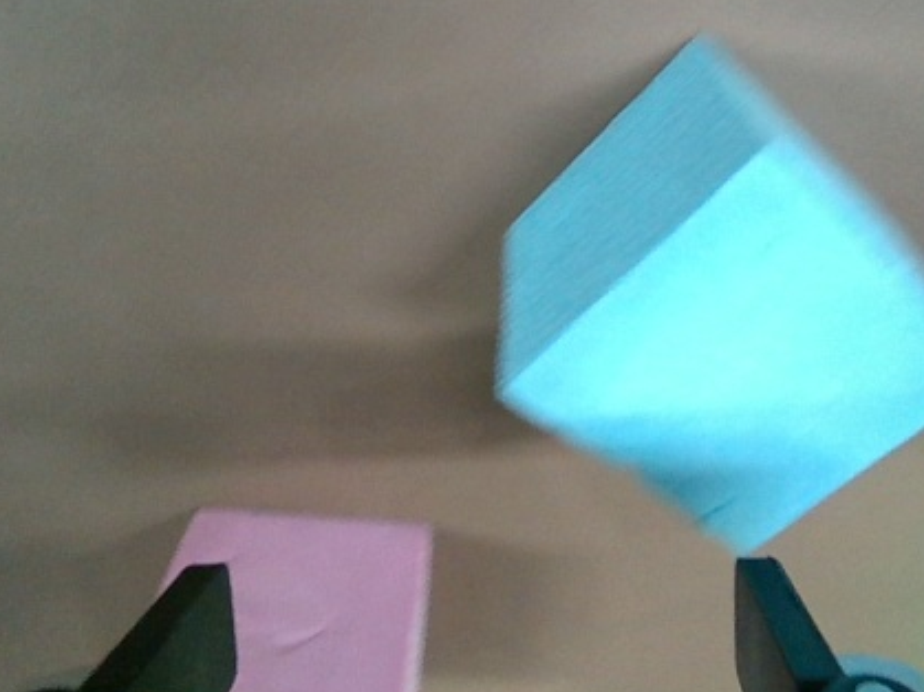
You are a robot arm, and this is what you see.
### Looking at the gripper, is the light blue block @ 737,327 off to its left or its right?
Right.

### For the gripper to line up with the light blue block @ 737,327, what vertical move in the gripper's own frame is needed?
5.4 centimetres up.

